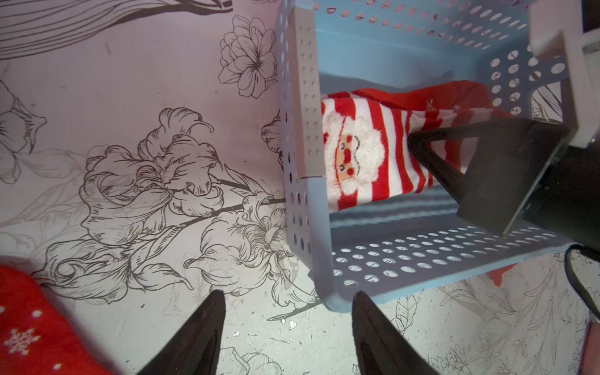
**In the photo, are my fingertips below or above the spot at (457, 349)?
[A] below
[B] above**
B

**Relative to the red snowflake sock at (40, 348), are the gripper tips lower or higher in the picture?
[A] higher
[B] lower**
A

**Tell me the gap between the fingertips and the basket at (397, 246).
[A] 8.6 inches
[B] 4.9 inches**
B

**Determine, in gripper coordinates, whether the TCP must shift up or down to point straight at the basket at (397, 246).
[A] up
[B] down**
B

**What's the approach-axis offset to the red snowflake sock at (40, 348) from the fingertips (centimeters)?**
0.8 centimeters

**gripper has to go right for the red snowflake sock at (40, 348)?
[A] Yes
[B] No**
B

